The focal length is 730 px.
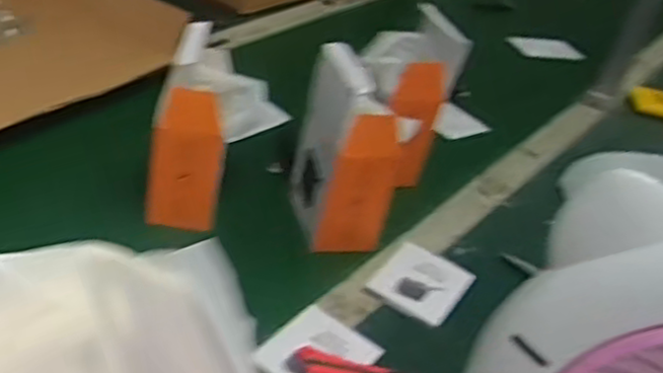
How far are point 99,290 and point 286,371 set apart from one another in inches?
13.26

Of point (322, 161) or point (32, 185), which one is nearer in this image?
point (322, 161)

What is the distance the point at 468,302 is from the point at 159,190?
307 mm

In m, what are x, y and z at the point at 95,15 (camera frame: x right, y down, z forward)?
(-0.341, -0.248, 1.019)

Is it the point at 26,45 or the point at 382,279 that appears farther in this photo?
the point at 26,45

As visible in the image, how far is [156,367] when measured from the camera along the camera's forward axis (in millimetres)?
253

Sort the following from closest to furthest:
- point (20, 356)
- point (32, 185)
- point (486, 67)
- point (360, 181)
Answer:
point (20, 356) < point (360, 181) < point (32, 185) < point (486, 67)

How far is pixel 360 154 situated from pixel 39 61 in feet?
1.918

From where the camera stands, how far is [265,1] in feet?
4.051

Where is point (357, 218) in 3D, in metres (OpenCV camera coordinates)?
(0.020, 0.031, 0.706)

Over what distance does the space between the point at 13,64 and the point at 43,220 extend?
0.310 meters

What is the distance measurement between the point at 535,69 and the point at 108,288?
1.326 metres

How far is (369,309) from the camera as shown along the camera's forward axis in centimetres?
65.5

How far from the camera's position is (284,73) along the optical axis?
55.31 inches

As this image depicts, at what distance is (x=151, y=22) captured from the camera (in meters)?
1.000

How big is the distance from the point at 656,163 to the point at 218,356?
0.745 metres

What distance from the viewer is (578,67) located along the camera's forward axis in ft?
4.436

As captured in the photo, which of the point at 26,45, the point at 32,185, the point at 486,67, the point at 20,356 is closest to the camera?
the point at 20,356

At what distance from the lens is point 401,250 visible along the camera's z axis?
74.4 centimetres

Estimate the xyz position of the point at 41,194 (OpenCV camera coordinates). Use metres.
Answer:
(-0.343, 0.008, 0.816)

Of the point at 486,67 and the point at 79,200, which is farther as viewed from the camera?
the point at 486,67

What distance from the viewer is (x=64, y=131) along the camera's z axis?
0.803 metres

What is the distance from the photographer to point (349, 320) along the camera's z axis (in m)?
0.644
